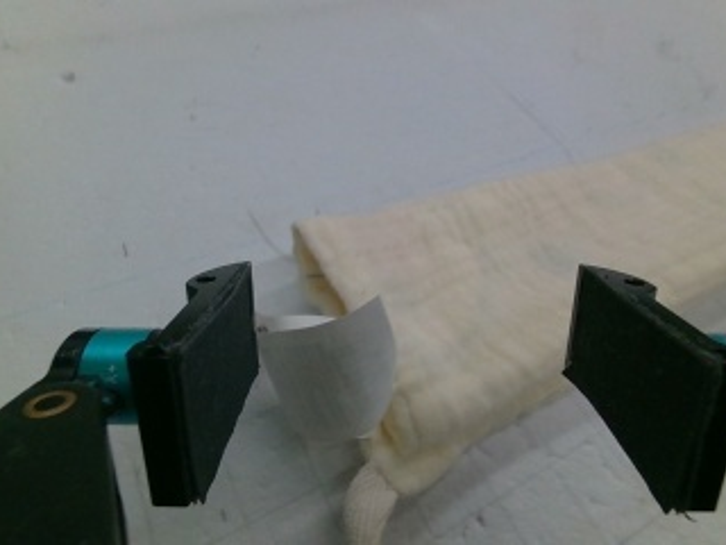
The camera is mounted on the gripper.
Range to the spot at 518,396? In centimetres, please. In camera coordinates, the spot at 518,396 has a depth of 13.3cm.
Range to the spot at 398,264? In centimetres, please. In camera coordinates, the spot at 398,264 has a depth of 15.0cm.
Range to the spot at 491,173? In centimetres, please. In camera coordinates, the spot at 491,173 has a depth of 20.7cm.
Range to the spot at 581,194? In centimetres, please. In camera coordinates, the spot at 581,194 has a depth of 17.8cm.
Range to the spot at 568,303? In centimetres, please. In camera coordinates, the spot at 568,303 has a depth of 14.6cm.
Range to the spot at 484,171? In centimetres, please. In camera coordinates, the spot at 484,171 has a depth of 20.7cm.
